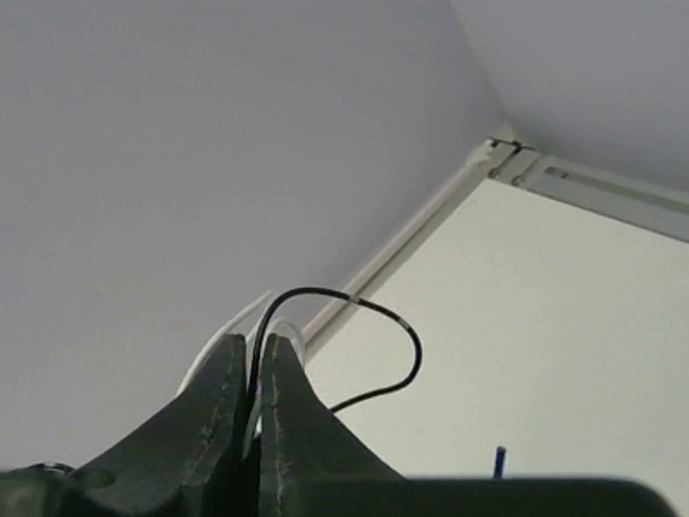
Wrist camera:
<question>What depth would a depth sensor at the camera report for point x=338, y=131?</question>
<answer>It's roughly 57.9 cm from the lens.</answer>
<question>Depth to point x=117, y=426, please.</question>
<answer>Around 54.8 cm.</answer>
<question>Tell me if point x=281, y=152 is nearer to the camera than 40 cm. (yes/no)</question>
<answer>No</answer>
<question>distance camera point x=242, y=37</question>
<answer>Roughly 50.6 cm from the viewpoint.</answer>
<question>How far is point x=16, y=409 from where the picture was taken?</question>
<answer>Close to 49.5 cm.</answer>
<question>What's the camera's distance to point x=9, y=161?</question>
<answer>Approximately 44.0 cm.</answer>
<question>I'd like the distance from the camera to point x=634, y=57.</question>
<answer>I'd estimate 49.5 cm.</answer>
